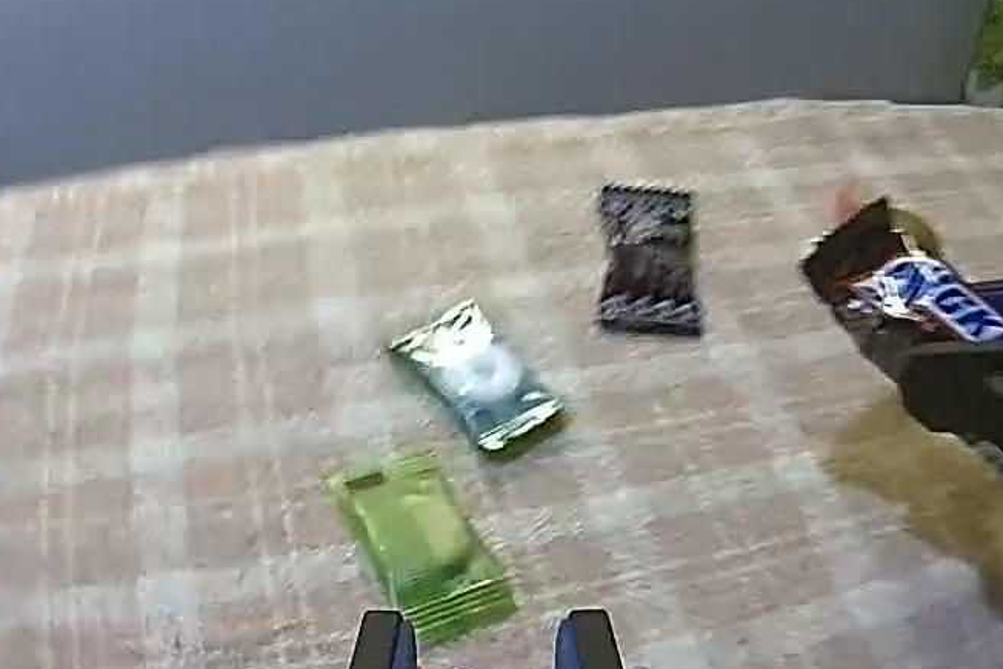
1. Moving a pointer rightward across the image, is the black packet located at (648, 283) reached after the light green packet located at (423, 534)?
yes
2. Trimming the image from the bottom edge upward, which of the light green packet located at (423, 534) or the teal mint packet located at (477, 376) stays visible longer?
the teal mint packet
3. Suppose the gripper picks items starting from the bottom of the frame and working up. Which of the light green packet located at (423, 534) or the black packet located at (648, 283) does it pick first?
the light green packet
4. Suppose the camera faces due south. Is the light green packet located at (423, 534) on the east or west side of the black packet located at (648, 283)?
east
